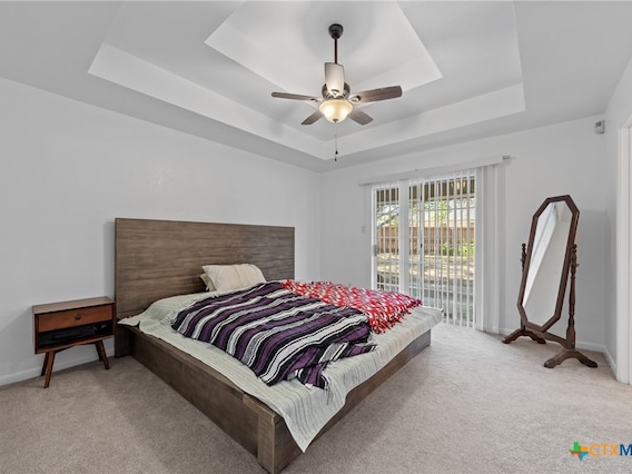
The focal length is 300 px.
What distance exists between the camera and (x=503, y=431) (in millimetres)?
1839

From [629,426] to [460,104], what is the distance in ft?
10.1

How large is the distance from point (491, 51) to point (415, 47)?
609 mm

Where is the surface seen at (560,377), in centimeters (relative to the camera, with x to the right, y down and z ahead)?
(201, 116, 253)

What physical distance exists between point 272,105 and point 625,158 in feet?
10.6

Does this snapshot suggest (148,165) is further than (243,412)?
Yes

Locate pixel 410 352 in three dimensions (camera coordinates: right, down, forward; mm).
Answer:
(860, 1059, 2788)

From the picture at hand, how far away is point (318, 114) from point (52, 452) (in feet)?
9.59

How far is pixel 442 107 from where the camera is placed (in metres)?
3.52

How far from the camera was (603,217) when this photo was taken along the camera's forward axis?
120 inches

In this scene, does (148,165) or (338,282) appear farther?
(338,282)

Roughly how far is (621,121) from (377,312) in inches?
97.2

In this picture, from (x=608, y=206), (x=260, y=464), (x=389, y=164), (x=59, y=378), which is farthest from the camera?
(x=389, y=164)

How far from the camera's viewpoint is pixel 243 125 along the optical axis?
3.39 meters

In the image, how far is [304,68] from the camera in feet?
9.31

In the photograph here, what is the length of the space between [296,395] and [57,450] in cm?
138

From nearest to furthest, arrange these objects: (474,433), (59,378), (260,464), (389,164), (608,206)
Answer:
(260,464)
(474,433)
(59,378)
(608,206)
(389,164)

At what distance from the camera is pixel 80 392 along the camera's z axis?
7.27 feet

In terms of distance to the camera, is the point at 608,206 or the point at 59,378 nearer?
the point at 59,378

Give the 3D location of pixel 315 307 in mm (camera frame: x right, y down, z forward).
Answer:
(-8, 602, 2559)

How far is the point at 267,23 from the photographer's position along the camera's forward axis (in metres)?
2.27

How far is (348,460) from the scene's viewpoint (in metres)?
1.58

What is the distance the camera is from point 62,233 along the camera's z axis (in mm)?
2614
